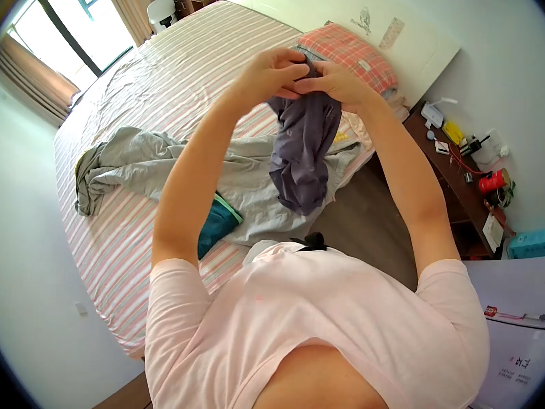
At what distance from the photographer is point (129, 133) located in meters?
0.866

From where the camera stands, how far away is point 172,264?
23.0cm

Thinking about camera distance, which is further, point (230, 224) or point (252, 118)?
point (252, 118)

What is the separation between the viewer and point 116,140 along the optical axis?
0.849 metres

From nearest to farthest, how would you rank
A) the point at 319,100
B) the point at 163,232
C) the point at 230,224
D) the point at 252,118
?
the point at 163,232 → the point at 319,100 → the point at 230,224 → the point at 252,118

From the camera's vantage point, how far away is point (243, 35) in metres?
1.095

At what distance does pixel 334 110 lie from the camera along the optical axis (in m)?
0.296

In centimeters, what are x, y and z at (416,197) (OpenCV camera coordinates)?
(21.1, -0.9, 25.7)

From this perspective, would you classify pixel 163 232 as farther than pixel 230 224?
No

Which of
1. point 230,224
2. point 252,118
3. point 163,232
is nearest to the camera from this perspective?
point 163,232

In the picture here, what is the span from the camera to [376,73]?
76.1cm

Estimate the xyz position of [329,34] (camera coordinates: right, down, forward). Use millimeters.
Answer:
(288, -887, 799)

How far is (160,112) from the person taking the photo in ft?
3.305

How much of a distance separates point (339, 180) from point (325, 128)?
23.18 inches

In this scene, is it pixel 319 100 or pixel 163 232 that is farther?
pixel 319 100

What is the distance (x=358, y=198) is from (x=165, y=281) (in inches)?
53.35

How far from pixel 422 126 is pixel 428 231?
95.6 centimetres

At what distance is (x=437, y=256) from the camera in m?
0.223

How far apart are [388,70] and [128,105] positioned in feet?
5.200

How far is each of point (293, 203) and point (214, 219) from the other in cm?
31.6

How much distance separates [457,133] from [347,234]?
0.986 meters

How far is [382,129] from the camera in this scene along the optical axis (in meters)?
0.259

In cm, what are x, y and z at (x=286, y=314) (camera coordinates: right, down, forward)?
(1.5, 12.6, 21.8)
